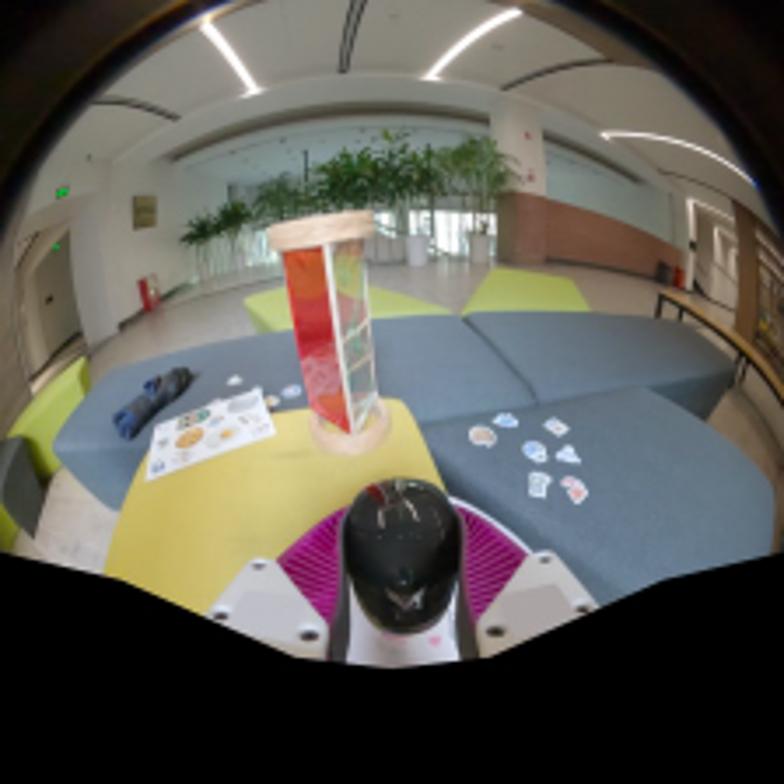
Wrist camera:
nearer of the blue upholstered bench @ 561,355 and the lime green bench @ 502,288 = the blue upholstered bench
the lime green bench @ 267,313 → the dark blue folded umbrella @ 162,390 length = 23.3 inches
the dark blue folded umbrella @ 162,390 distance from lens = 21.2 inches
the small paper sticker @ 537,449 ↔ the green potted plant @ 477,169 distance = 175.3 inches
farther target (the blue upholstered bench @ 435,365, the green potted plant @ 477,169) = the green potted plant
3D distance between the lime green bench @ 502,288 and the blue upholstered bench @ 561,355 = 24.0 inches
